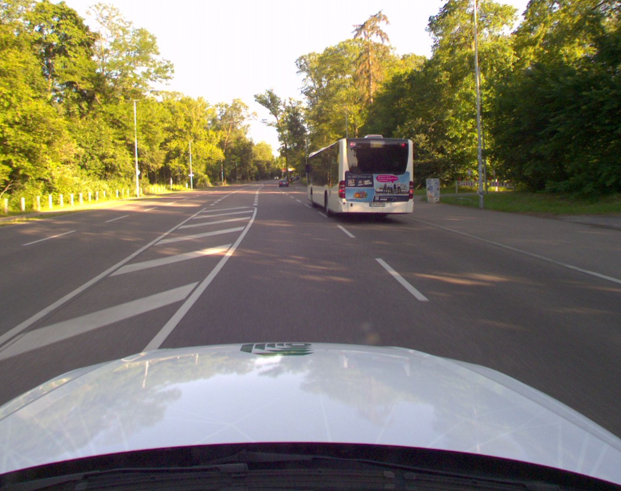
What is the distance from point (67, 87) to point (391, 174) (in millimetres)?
43231

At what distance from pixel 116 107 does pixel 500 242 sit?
141 feet

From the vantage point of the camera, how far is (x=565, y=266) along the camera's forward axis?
7.79 metres

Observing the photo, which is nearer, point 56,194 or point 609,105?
point 609,105

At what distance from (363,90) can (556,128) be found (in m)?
50.5

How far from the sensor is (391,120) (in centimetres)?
5224

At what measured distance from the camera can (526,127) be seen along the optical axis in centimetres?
2419

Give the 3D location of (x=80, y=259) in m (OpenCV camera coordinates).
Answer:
(-4.46, 0.27, 8.13)

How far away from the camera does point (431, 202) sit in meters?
26.4

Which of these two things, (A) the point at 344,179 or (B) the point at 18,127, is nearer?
(A) the point at 344,179

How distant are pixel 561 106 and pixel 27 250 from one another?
24594 millimetres

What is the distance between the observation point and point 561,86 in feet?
63.7

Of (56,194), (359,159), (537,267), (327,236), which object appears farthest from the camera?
(56,194)

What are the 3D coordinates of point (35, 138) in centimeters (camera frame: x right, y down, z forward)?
(-1696, -640, 2454)

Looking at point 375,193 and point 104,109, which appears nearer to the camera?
point 375,193

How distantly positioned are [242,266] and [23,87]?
29.0 m

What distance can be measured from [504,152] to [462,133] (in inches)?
569

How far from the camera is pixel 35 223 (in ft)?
49.3

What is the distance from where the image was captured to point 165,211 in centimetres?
2040

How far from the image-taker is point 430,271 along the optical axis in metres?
7.33

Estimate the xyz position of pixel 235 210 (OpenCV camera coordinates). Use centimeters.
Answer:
(-371, -168, 2070)

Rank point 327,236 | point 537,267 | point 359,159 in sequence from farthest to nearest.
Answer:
point 359,159 > point 327,236 > point 537,267

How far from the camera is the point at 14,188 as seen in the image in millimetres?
29109
